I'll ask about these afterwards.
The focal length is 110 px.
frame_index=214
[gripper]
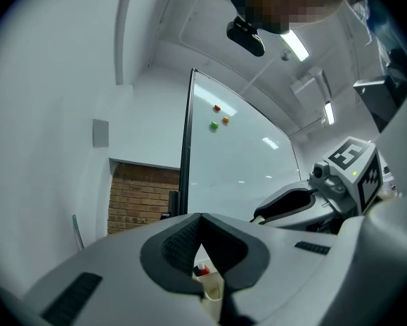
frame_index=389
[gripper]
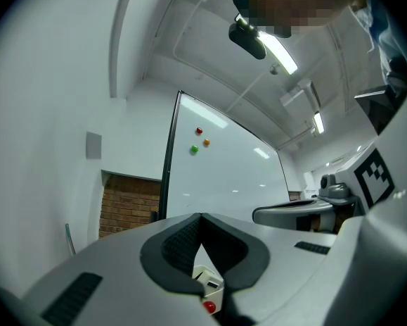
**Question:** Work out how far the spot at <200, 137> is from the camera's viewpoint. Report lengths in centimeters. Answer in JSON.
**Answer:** {"answer_cm": 43.9}

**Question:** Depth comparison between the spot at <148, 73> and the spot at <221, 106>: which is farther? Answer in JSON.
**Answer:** {"answer": "spot at <221, 106>"}

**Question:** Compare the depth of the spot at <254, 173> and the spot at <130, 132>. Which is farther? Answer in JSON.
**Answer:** {"answer": "spot at <130, 132>"}

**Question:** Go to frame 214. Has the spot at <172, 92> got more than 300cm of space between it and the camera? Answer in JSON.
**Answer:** {"answer": false}

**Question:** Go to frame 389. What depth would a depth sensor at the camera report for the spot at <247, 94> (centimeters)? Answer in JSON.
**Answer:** {"answer_cm": 192.9}

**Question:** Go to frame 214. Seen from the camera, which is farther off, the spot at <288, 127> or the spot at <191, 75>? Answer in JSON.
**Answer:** {"answer": "spot at <288, 127>"}

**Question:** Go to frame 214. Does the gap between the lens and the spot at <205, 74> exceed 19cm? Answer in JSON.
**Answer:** {"answer": true}

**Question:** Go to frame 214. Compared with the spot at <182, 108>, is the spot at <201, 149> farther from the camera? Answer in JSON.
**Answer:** {"answer": false}

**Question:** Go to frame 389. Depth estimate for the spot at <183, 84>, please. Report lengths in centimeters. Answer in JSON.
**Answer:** {"answer_cm": 161.7}

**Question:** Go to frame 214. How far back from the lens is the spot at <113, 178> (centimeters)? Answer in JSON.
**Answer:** {"answer_cm": 79.4}

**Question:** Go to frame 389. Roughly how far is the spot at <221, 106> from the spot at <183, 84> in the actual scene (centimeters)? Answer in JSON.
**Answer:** {"answer_cm": 87.8}

